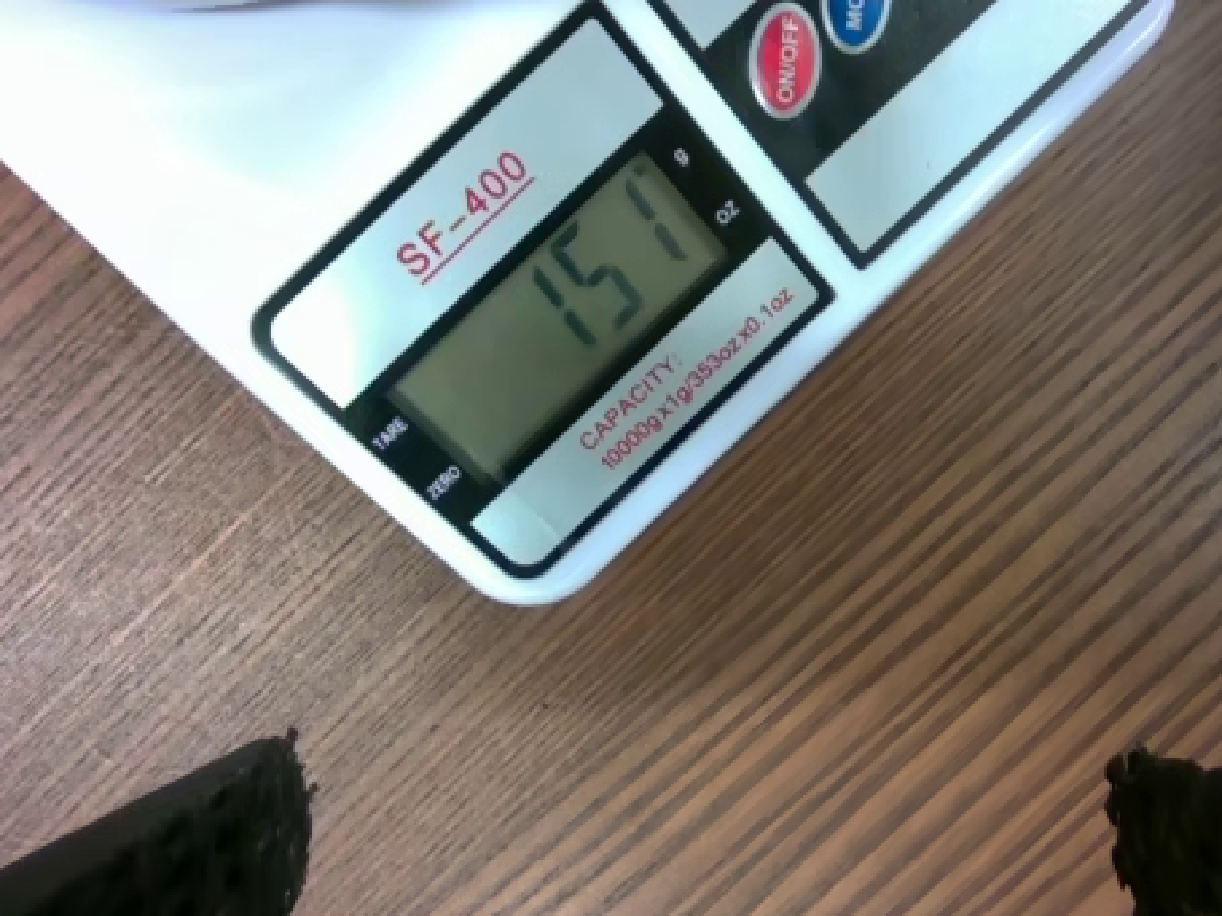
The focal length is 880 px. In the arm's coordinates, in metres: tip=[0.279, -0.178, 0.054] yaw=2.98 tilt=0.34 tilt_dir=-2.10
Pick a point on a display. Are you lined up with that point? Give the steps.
Display: pixel (608, 272)
Going straight down, the gripper lands at: (683, 615)
Offset right in the image ≈ -0.014 m
Offset up in the image ≈ 0.060 m
Image right, in the arm's axes = (cos(yaw), sin(yaw)) = (cos(2.98), sin(2.98)) = (-0.987, 0.161)
Image up, in the arm's axes = (-sin(yaw), cos(yaw)) = (-0.161, -0.987)
Move = offset right × image right + offset up × image up = -0.014 × (-0.987, 0.161) + 0.060 × (-0.161, -0.987) = (0.004, -0.061) m
New position = tip + move = (0.279, -0.178) + (0.004, -0.061) = (0.283, -0.239) m
Distance to move = √(0.004² + (-0.061)²) = 0.061 m
Lined up (within 0.02 m)? 0.061 ≥ 0.02, so no
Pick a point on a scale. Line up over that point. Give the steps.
Scale: pixel (519, 224)
Going straight down, the gripper lands at: (683, 615)
Offset right in the image ≈ -0.026 m
Offset up in the image ≈ 0.066 m
Image right, in the arm's axes = (cos(yaw), sin(yaw)) = (cos(2.98), sin(2.98)) = (-0.987, 0.161)
Image up, in the arm's axes = (-sin(yaw), cos(yaw)) = (-0.161, -0.987)
Move = offset right × image right + offset up × image up = -0.026 × (-0.987, 0.161) + 0.066 × (-0.161, -0.987) = (0.015, -0.069) m
New position = tip + move = (0.279, -0.178) + (0.015, -0.069) = (0.294, -0.247) m
Distance to move = √(0.015² + (-0.069)²) = 0.071 m
Already lined up (within 0.02 m)? 0.071 ≥ 0.02, so no
